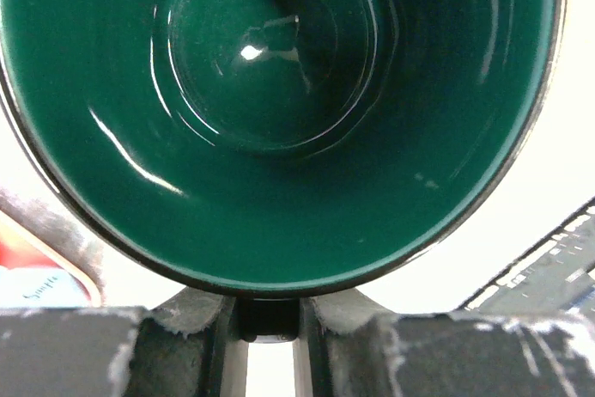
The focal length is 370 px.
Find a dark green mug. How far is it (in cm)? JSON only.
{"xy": [272, 130], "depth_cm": 14.1}
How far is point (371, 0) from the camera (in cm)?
12.6
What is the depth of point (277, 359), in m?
0.317
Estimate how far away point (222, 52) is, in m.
0.135
